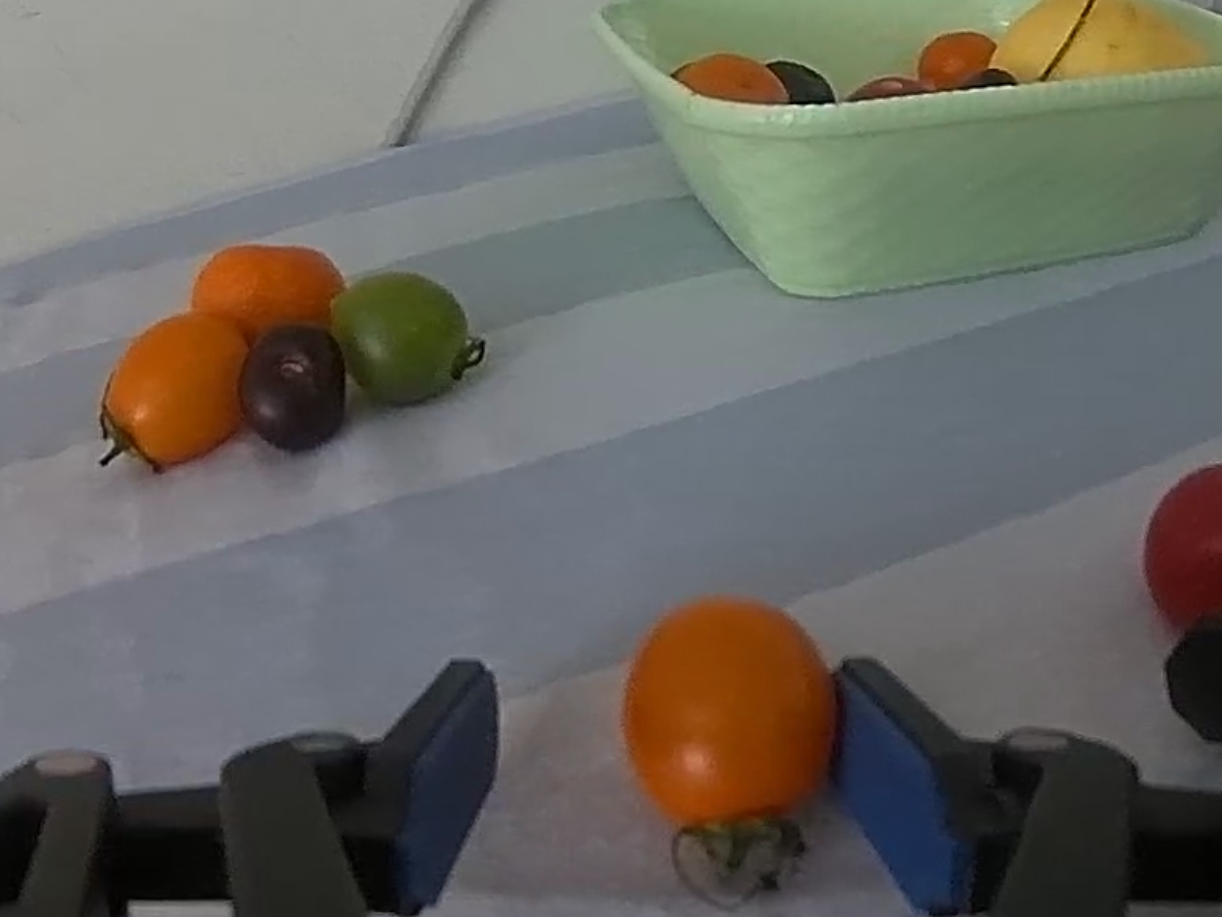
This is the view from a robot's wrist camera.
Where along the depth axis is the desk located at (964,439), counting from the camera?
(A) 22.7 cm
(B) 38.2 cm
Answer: (A) 22.7 cm
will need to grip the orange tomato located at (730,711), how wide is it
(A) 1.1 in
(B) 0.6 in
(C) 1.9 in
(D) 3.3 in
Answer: (A) 1.1 in
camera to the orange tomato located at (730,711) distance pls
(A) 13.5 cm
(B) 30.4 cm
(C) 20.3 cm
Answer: (A) 13.5 cm
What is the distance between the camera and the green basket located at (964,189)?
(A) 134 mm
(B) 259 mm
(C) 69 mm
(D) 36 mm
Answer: (B) 259 mm
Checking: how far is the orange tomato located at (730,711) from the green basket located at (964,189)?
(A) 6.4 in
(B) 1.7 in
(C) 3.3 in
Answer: (A) 6.4 in
